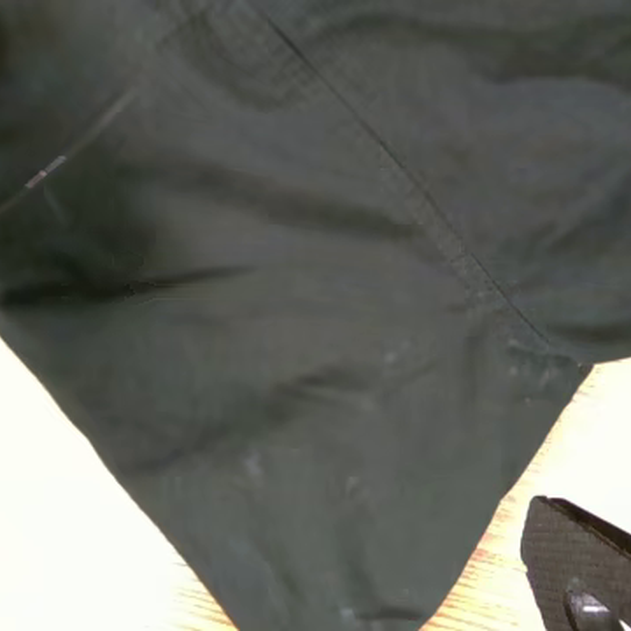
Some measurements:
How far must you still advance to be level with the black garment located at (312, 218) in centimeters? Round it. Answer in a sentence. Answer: The remaining forward travel before the fingers are even with the black garment is 19 cm.
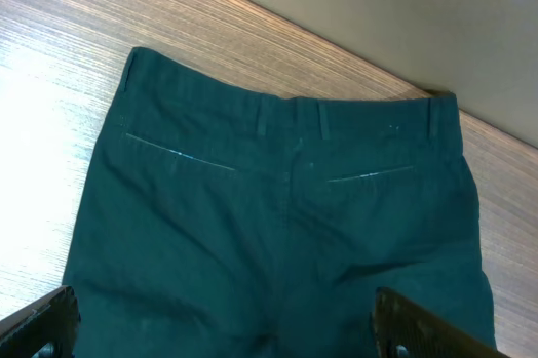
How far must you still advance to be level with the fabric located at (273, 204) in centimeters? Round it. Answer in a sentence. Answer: The remaining forward travel before the fingers are even with the fabric is 28 cm.
